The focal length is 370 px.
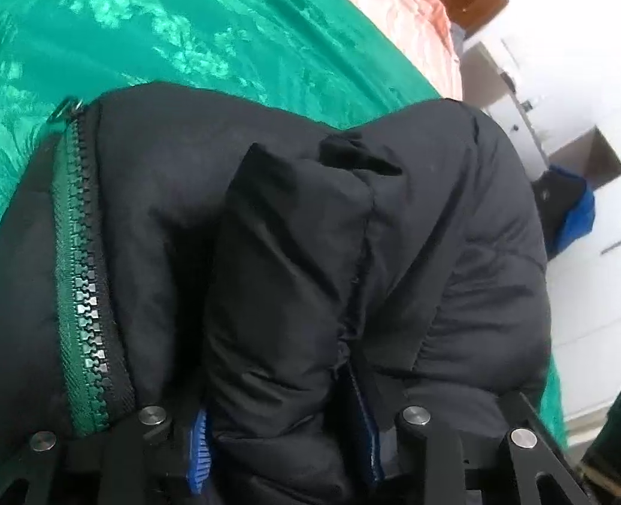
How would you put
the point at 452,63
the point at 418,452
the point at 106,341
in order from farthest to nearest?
the point at 452,63, the point at 106,341, the point at 418,452

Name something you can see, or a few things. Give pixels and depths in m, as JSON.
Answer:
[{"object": "jacket", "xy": [293, 287], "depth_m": 0.085}, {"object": "green zipper", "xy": [84, 310], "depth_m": 0.088}]

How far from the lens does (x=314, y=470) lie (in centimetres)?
8.3

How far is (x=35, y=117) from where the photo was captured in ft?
0.395

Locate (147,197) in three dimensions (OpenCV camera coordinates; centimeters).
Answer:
(-4.9, -1.7, 10.2)

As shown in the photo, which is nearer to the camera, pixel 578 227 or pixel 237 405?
pixel 237 405

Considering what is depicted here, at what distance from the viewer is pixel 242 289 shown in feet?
0.288

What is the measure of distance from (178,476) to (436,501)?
0.048 metres

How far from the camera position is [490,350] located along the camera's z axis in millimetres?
114

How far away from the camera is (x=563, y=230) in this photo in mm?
1679

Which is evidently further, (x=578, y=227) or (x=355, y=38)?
(x=578, y=227)

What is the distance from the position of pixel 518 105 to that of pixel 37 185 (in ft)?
6.935

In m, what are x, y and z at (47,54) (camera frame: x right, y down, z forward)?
(-0.133, -0.104, 0.133)

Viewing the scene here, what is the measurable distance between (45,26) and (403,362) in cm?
23.8

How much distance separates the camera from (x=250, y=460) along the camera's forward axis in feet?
0.274

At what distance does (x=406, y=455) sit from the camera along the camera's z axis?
70 millimetres

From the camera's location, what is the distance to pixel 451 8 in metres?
1.465

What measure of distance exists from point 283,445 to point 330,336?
3.1 cm
